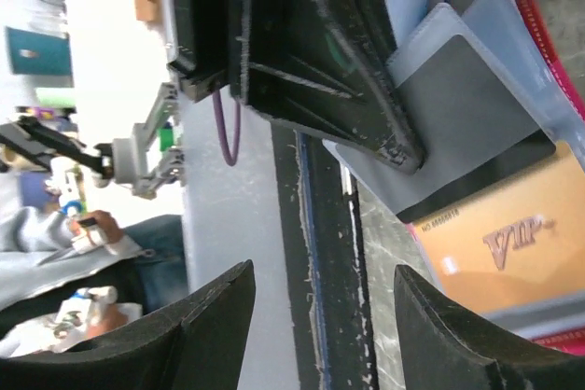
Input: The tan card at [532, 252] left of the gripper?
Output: No.
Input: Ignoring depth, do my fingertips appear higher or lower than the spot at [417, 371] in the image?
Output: Higher.
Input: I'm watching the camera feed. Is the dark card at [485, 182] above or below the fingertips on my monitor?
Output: Above.
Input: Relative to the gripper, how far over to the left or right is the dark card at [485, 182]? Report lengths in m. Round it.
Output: Right: 0.07 meters.
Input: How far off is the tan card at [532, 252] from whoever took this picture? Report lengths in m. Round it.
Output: 0.16 meters.
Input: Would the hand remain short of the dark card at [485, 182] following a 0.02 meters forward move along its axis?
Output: Yes.
